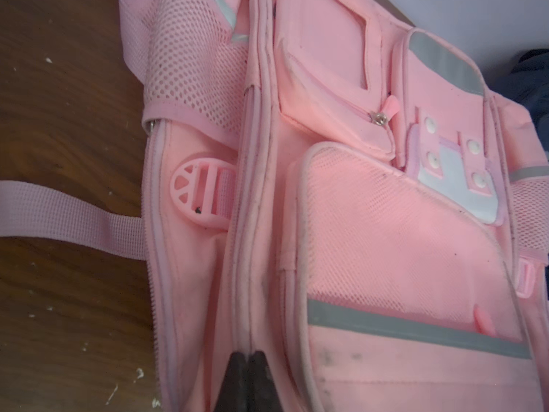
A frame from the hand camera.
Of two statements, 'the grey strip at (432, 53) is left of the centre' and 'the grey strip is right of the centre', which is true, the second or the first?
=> The second.
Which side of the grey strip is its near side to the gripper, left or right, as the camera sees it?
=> Left.
